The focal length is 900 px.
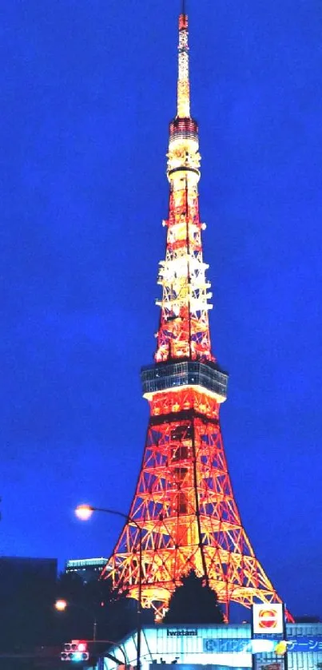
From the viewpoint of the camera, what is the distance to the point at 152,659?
6662cm

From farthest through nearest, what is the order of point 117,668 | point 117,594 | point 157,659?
point 117,594 > point 157,659 > point 117,668

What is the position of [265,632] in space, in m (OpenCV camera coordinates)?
(4.64, 13.20, 39.72)

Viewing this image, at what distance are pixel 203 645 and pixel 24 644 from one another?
612 inches

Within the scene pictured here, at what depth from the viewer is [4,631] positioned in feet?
240

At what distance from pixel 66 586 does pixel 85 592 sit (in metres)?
2.06

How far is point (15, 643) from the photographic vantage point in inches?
2869

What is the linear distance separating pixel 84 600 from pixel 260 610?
128 feet

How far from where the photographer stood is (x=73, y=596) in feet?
254

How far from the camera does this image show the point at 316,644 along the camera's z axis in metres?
56.6

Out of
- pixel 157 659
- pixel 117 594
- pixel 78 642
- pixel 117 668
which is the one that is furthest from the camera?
pixel 117 594

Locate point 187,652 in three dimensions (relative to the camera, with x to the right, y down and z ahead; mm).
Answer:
(1968, 23738, 66938)

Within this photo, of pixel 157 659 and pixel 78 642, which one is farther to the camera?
pixel 157 659

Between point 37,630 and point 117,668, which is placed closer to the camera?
point 117,668

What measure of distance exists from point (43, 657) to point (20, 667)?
6.80ft

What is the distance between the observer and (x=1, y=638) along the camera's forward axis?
72.2 meters

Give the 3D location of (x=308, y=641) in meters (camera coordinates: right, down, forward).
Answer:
(9.44, 19.71, 57.59)

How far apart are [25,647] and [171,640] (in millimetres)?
12589

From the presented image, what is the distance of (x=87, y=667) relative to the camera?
6506 centimetres

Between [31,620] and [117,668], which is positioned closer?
[117,668]

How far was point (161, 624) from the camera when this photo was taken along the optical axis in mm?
68938

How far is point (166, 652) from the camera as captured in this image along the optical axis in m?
67.1

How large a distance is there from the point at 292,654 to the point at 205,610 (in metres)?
16.6
